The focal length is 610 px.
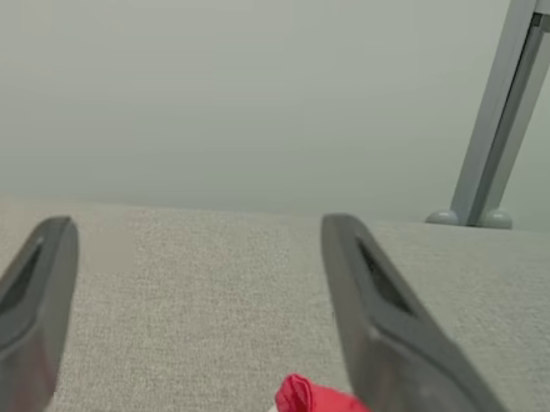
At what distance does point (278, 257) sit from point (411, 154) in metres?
0.411

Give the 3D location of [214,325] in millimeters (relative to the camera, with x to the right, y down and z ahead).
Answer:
(-33, 65, 329)

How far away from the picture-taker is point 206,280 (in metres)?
0.368

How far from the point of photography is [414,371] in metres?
0.076

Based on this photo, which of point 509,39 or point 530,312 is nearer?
point 530,312

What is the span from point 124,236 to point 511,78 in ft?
1.731

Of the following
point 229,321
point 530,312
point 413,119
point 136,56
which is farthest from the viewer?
point 413,119

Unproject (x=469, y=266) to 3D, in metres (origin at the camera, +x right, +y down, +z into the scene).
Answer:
(0.129, 0.041, 0.426)

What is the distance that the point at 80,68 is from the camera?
67.5 cm

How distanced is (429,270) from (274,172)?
1.207 ft

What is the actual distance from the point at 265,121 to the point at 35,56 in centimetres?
27.4

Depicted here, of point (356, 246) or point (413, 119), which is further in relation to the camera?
point (413, 119)

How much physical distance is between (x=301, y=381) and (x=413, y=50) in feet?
1.776

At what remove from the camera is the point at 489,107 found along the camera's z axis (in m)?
0.749

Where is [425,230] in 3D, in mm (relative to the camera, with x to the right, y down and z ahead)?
(113, 19, 479)

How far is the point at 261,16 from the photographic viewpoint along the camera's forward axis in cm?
66.9

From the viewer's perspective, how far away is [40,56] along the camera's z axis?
0.664 meters

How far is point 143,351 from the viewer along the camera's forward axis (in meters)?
0.301

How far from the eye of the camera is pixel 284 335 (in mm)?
328

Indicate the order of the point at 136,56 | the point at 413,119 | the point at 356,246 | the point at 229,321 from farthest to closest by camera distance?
1. the point at 413,119
2. the point at 136,56
3. the point at 229,321
4. the point at 356,246

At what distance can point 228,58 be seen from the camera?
0.687 metres

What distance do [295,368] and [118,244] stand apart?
15.6 centimetres
